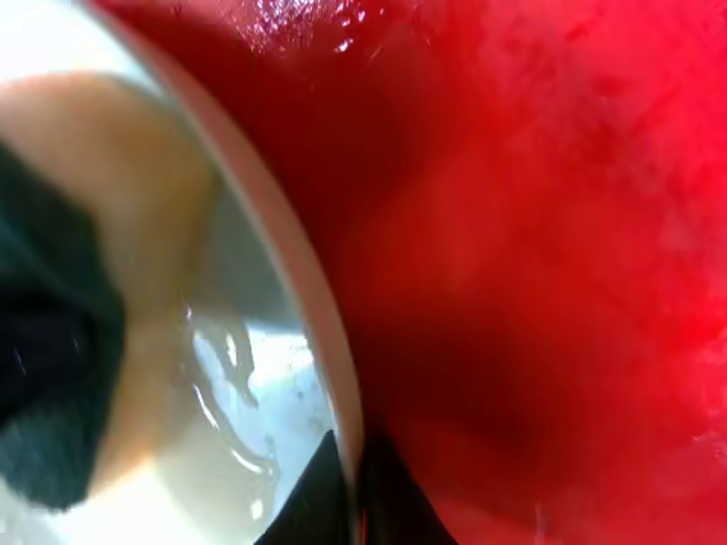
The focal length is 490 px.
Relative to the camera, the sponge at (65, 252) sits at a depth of 9.0 cm.
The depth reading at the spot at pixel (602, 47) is 6.2 cm.
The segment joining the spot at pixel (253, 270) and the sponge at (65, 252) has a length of 3.5 cm.
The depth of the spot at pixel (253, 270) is 9.5 cm.
